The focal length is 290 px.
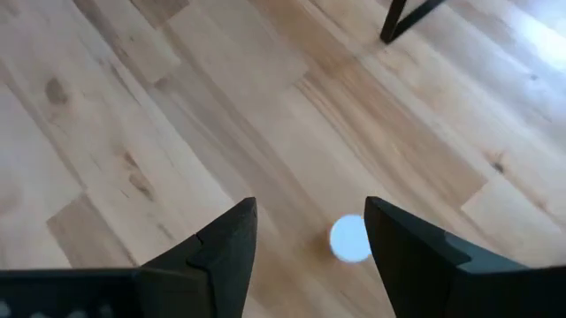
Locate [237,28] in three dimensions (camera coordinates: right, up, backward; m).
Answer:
(-0.049, 0.125, -0.276)

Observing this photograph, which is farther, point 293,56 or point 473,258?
point 293,56

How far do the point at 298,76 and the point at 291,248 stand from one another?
15.0 cm

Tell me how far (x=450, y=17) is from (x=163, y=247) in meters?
0.328

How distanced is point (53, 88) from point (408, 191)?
1.103 ft

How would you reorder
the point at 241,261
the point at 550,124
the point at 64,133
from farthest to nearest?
the point at 64,133, the point at 550,124, the point at 241,261

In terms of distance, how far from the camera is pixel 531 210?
0.221 metres

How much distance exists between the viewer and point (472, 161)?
0.234m

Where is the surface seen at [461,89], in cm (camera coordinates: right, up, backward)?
(15.1, 6.0, -24.9)

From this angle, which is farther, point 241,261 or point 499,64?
point 499,64

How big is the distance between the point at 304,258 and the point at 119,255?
0.149 meters

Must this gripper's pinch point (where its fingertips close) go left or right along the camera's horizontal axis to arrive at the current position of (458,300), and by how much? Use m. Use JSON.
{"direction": "right", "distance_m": 0.023}

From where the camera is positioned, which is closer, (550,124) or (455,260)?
(455,260)

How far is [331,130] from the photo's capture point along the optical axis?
246 mm

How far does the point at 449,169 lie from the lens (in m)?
0.233

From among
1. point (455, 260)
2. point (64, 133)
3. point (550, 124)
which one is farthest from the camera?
point (64, 133)

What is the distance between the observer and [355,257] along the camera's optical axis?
0.162 m

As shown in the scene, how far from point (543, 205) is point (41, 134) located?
1.414 ft

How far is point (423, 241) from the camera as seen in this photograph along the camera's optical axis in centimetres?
6.9

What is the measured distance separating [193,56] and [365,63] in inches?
6.35

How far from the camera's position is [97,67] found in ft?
0.897

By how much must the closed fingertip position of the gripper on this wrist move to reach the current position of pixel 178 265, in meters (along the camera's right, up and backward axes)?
(-0.033, -0.004, 0.051)

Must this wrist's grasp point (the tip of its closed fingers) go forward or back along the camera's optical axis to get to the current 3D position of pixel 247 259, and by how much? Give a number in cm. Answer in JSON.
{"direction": "back", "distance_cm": 2.2}

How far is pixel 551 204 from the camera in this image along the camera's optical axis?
8.72 inches

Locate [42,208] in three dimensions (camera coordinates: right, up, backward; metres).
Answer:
(-0.210, -0.043, -0.242)

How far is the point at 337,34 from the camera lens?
0.269 metres

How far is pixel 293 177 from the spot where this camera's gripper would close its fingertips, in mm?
129
